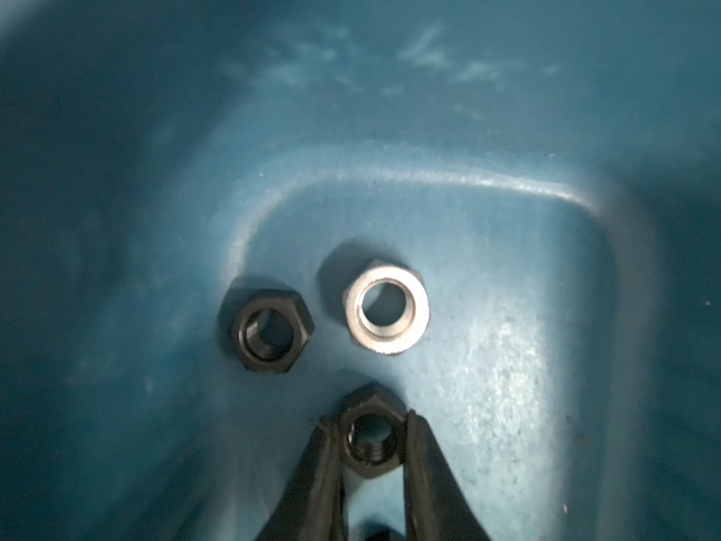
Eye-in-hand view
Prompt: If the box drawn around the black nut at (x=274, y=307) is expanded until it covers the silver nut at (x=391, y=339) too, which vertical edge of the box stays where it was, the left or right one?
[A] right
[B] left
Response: [B] left

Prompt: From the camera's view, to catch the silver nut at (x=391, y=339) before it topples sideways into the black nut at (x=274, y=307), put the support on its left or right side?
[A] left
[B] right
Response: [A] left

